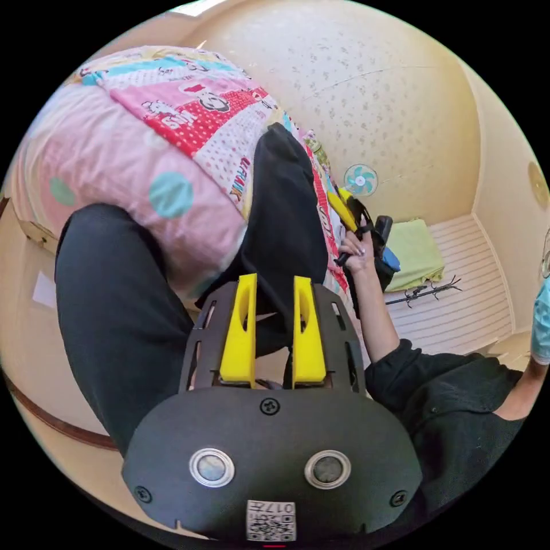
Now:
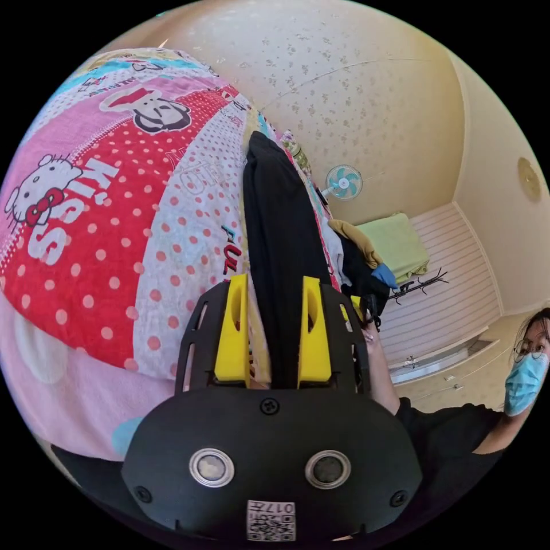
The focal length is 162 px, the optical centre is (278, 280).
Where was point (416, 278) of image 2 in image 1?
[430, 283]
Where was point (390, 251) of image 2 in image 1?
[405, 254]
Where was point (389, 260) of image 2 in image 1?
[403, 262]
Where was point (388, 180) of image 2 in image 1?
[405, 184]
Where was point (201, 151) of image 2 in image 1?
[233, 121]
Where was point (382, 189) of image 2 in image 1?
[400, 193]
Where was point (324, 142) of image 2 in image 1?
[343, 142]
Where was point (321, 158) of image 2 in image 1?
[340, 157]
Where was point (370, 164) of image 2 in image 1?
[388, 166]
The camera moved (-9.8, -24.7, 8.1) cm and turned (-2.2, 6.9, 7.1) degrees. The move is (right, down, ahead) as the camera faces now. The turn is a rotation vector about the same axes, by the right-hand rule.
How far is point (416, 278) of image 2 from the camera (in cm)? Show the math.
Same point in image 1: (430, 283)
Lens distortion: too large to triangulate
Estimated depth: about 194.3 cm
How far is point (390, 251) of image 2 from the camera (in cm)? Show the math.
Same point in image 1: (405, 254)
Lens distortion: too large to triangulate
Estimated depth: about 207.1 cm
